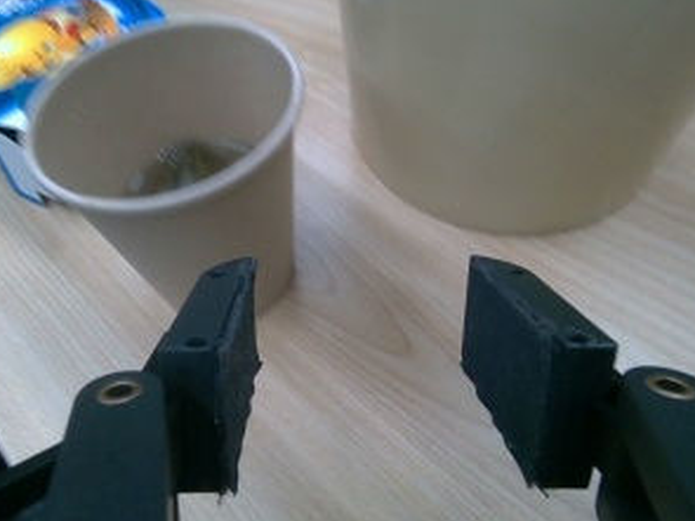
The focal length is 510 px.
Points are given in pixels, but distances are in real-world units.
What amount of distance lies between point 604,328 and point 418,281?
0.067 metres

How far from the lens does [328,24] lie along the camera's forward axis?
29.1cm

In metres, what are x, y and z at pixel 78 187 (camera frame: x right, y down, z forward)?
(-0.075, -0.020, 0.138)

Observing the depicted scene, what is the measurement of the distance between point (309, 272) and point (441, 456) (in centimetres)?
8.1

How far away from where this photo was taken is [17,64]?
204 mm

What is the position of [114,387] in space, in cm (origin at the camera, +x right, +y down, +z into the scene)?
(-3.2, 1.7, 6.8)

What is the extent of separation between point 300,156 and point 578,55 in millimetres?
125

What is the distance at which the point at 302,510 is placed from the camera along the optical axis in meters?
0.154

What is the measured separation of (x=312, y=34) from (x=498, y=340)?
0.245 metres

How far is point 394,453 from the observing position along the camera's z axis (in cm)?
16.3

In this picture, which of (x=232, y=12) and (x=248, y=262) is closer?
(x=248, y=262)

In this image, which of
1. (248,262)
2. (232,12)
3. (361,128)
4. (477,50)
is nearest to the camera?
(248,262)

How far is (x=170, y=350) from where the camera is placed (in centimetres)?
7.1

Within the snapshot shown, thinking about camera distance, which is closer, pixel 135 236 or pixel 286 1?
pixel 135 236

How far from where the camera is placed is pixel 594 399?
0.244 feet

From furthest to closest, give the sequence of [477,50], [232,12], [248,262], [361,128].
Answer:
[232,12]
[361,128]
[477,50]
[248,262]

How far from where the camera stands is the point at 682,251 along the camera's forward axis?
20.4cm

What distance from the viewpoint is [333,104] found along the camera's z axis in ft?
0.829

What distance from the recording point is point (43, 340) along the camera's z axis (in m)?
0.184

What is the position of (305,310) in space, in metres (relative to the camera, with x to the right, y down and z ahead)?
(-0.016, 0.018, 0.191)

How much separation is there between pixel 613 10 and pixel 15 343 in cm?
21.8

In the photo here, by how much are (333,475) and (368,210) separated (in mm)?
105
